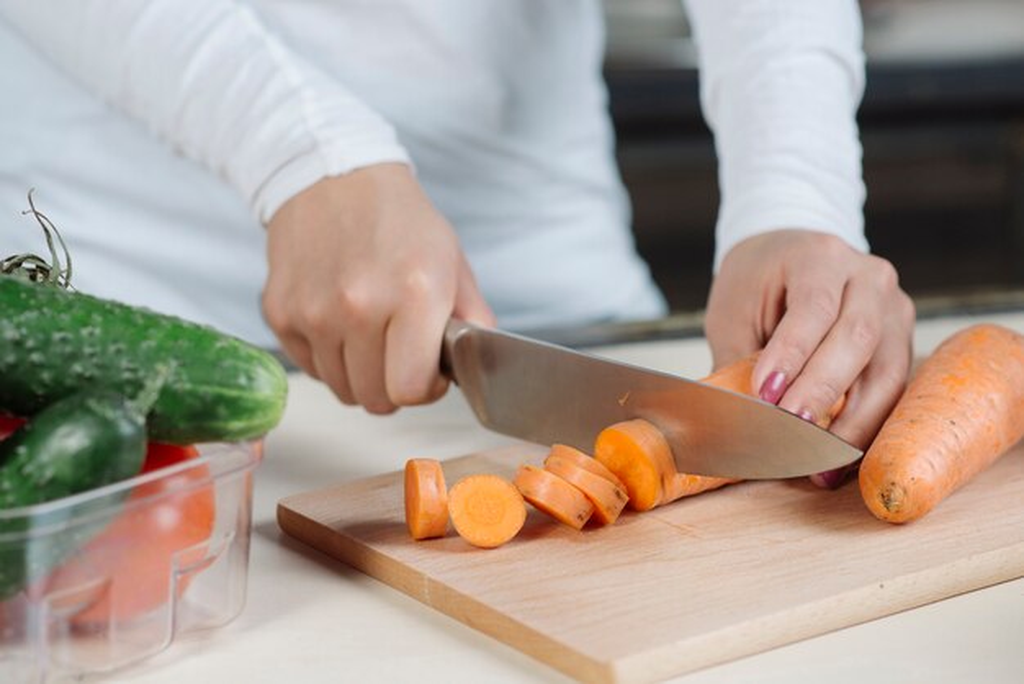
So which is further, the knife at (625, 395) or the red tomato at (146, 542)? knife
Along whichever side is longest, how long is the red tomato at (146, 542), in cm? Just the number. 7.4
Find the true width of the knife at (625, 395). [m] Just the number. 0.044
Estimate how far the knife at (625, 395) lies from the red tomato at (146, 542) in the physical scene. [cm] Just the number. 27.0
